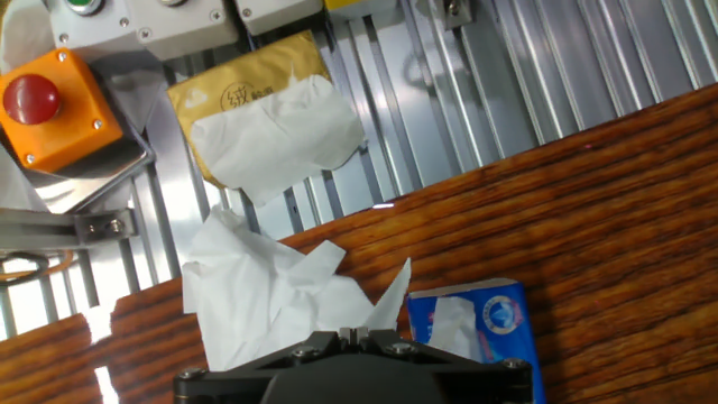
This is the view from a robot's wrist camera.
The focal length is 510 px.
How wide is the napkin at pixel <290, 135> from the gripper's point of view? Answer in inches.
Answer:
roughly 3.4 inches
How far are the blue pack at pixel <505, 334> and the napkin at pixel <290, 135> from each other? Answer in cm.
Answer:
roughly 24.1 centimeters
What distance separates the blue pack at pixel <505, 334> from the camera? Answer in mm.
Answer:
roughly 411 millimeters
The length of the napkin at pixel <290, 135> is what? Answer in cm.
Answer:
roughly 12.9 centimeters
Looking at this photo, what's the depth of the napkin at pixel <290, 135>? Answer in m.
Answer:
roughly 0.424 meters
